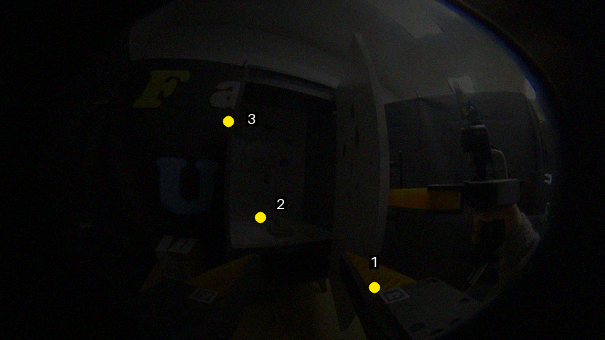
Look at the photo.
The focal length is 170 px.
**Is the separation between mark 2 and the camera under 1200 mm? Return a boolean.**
true

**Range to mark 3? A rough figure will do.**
864 mm

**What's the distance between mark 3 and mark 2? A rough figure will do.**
616 mm

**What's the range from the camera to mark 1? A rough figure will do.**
74 mm

